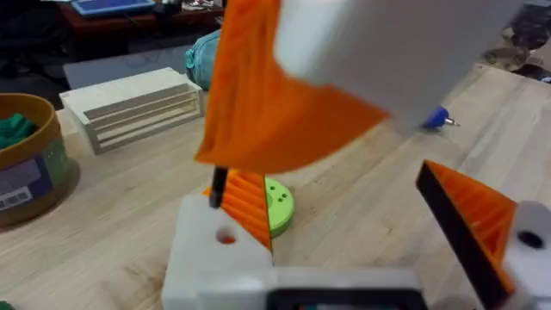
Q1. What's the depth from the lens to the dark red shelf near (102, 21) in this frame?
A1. 125.7 centimetres

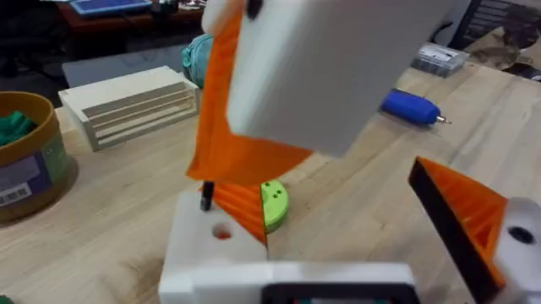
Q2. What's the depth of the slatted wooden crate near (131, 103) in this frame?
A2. 48.4 centimetres

